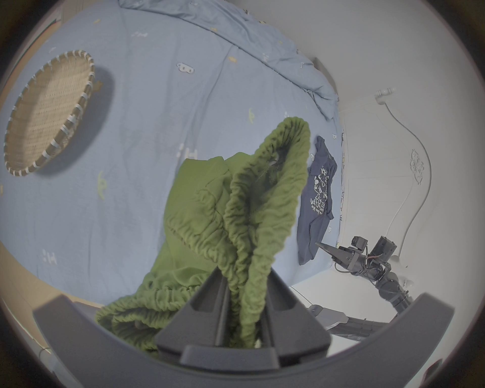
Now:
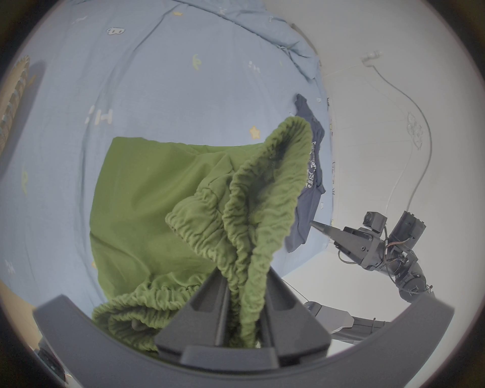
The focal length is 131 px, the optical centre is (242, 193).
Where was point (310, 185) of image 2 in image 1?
[321, 212]
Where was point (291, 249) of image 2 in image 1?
[302, 262]
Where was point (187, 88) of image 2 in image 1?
[247, 139]
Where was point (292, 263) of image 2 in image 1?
[303, 274]
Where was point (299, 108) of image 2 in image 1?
[318, 149]
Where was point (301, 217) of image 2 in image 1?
[312, 238]
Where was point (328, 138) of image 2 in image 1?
[340, 171]
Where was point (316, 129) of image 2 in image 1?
[330, 166]
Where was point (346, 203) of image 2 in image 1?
[351, 229]
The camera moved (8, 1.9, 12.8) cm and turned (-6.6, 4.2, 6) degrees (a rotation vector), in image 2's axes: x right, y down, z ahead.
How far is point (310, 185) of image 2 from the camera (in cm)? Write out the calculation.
In image 1: (321, 212)
Lens distortion: too large to triangulate
Depth ~ 51.2 cm
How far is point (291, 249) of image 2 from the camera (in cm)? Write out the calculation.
In image 1: (302, 262)
Lens distortion: too large to triangulate
Depth ~ 42.1 cm
